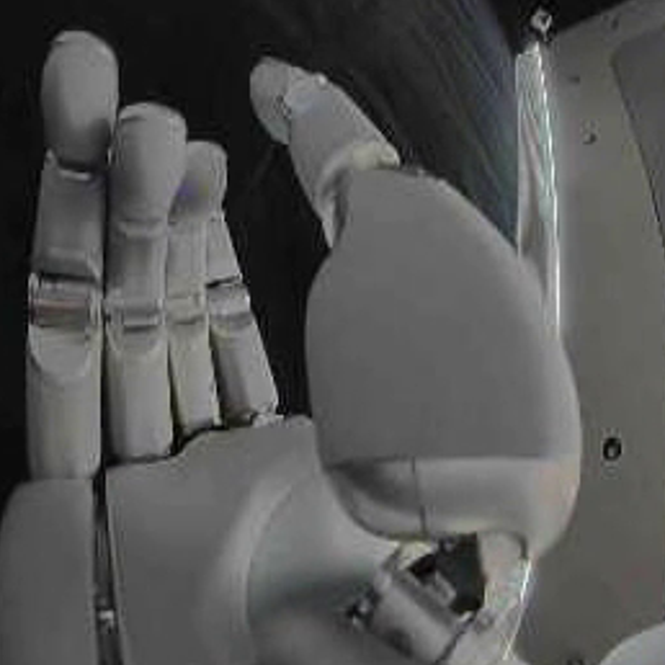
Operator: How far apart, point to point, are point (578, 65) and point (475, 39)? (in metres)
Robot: 0.85
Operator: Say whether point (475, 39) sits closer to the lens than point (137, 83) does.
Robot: No
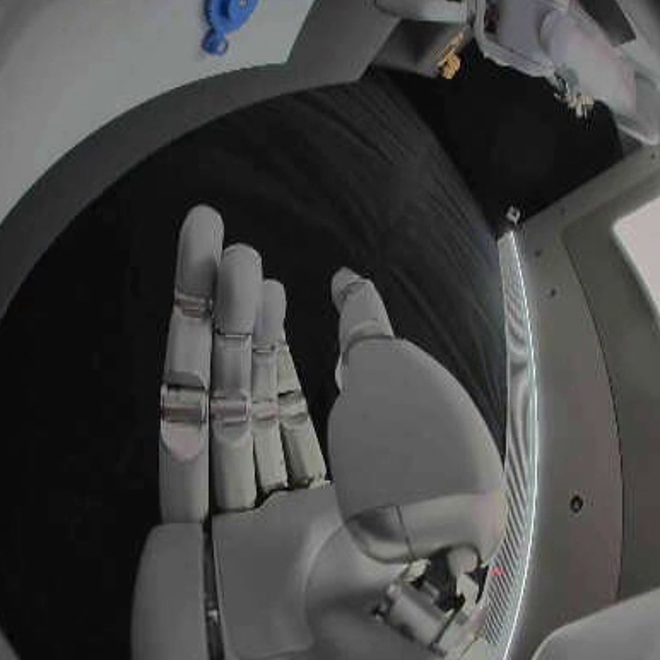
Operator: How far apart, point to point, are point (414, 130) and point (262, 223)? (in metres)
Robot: 1.57
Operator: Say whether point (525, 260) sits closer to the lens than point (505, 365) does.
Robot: No
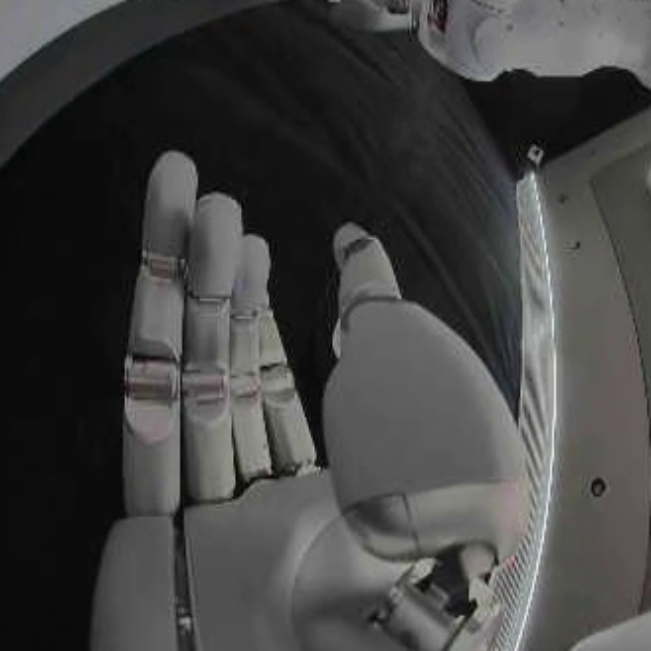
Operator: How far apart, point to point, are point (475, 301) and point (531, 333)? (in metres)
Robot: 0.69
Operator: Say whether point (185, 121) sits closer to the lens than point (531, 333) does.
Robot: Yes
